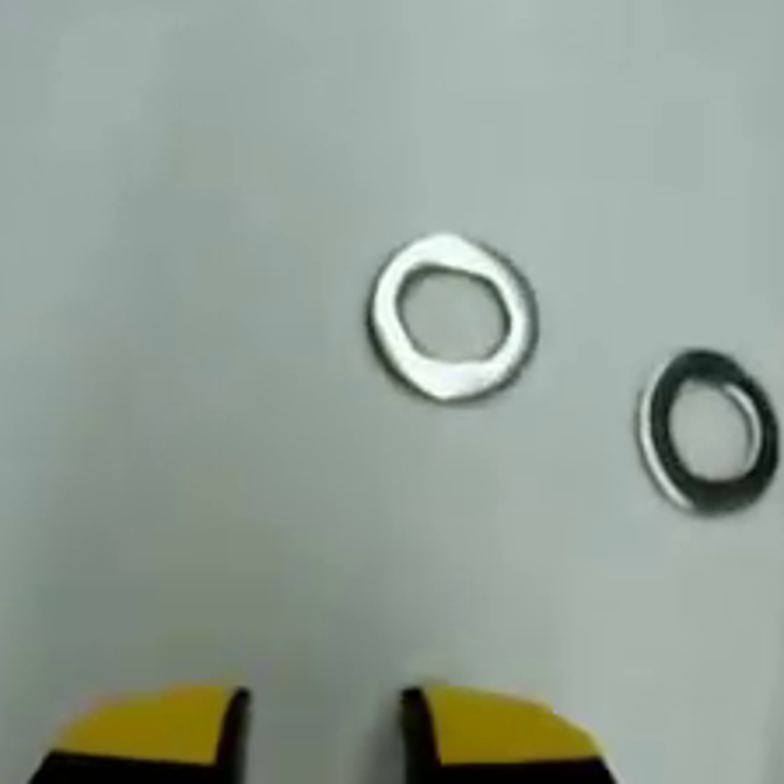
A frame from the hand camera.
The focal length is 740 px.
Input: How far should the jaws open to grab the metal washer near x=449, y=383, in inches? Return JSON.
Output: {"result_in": 1.4}
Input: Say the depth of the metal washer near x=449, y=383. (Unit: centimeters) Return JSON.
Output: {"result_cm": 14.4}
